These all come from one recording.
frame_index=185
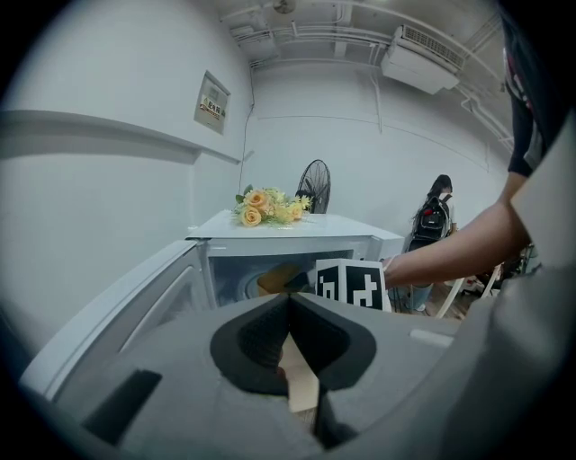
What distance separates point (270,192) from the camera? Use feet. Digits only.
1.0
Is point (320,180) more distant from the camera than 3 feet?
Yes
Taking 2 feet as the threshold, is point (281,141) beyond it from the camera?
Yes
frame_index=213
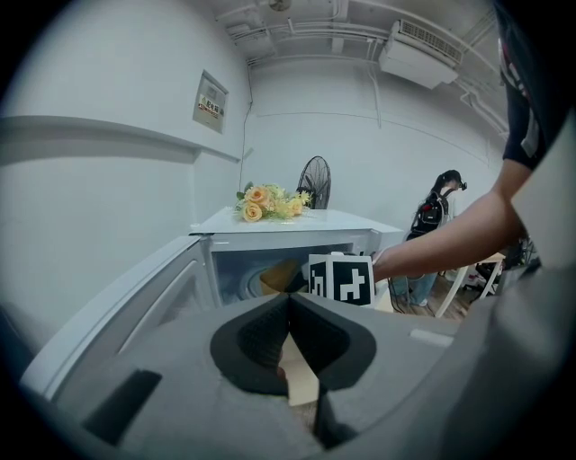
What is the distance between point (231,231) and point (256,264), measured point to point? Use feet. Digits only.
1.0
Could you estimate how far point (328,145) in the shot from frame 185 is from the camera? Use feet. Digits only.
5.0
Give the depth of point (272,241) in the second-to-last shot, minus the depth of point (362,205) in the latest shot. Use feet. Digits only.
-4.6
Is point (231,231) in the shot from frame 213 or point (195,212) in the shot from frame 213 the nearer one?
point (231,231) in the shot from frame 213
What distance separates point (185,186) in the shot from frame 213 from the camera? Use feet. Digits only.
3.5
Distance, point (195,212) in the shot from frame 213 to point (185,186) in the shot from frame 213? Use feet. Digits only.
0.9
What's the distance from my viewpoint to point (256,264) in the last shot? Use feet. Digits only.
1.6
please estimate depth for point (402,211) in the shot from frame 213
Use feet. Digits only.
4.9
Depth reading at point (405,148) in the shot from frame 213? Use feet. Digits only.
4.3
